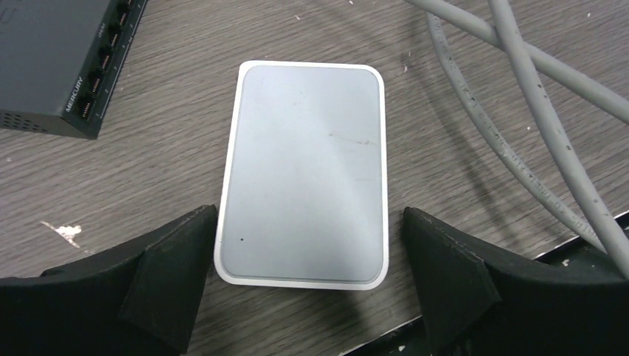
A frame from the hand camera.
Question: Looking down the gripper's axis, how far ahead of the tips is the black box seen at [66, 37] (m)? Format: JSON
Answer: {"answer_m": 0.069}

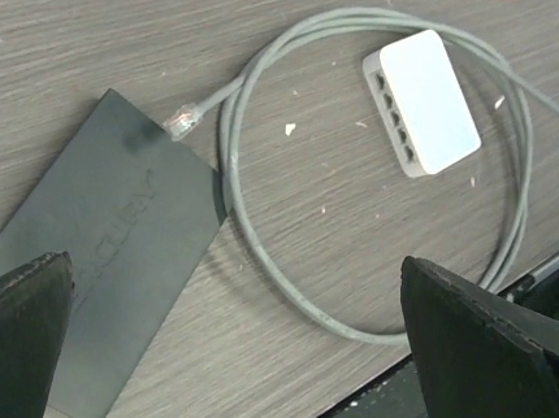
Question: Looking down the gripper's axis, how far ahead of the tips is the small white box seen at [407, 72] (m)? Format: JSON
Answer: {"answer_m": 0.266}

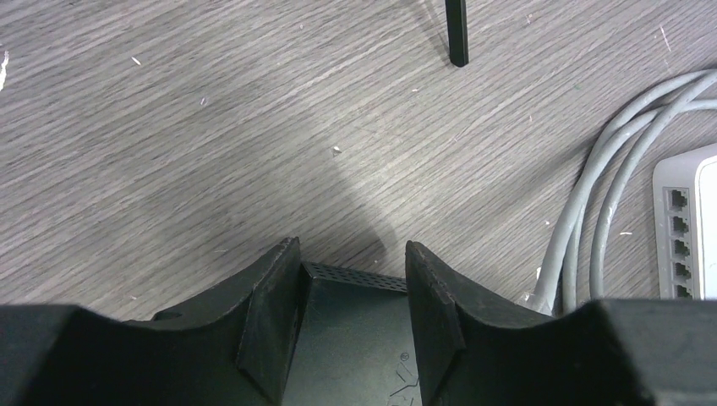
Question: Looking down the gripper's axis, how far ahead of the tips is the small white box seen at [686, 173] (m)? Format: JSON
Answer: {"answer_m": 0.061}

